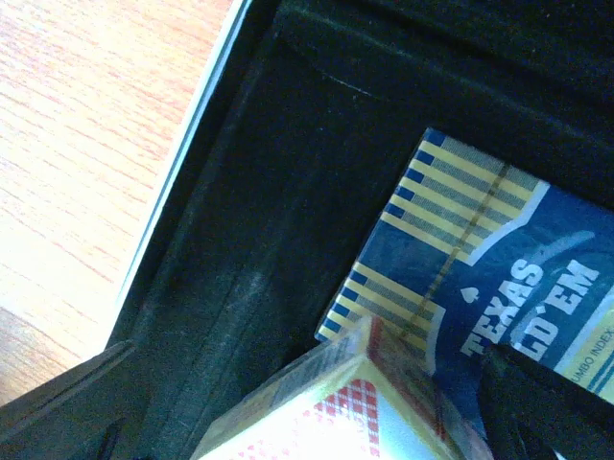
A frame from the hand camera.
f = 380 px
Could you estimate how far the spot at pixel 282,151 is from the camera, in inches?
Approx. 4.6 inches
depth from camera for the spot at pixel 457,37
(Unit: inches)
Approx. 3.1 inches
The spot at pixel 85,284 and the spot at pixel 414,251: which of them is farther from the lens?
The spot at pixel 85,284
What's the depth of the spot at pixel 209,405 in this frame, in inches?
Approx. 5.4 inches
